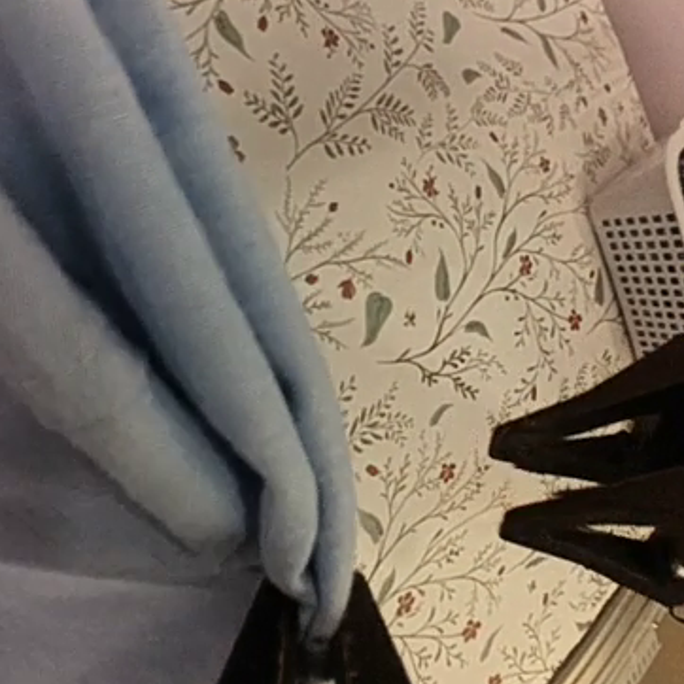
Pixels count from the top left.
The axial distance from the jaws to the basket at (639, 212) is 36.6 cm.
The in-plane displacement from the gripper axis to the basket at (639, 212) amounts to 25.2 cm right and 6.8 cm down.
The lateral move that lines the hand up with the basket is 25.2 cm right.
